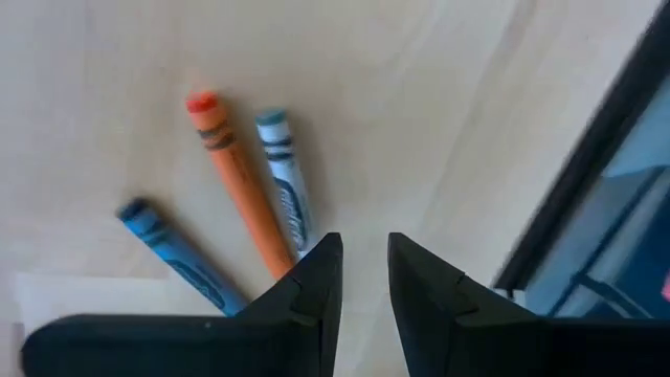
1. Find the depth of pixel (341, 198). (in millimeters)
117 mm
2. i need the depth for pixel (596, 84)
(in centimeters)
11.8 cm
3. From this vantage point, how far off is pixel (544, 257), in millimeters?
153 mm
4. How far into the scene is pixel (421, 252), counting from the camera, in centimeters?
8.8 cm
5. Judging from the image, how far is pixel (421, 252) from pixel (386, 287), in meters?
0.061 m
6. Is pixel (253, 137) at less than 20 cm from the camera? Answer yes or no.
yes
